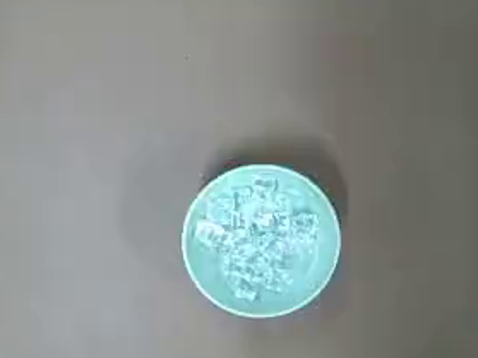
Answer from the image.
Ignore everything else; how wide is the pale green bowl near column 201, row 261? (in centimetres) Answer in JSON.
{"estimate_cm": 14}
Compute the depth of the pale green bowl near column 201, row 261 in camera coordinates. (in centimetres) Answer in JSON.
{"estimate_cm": 60}
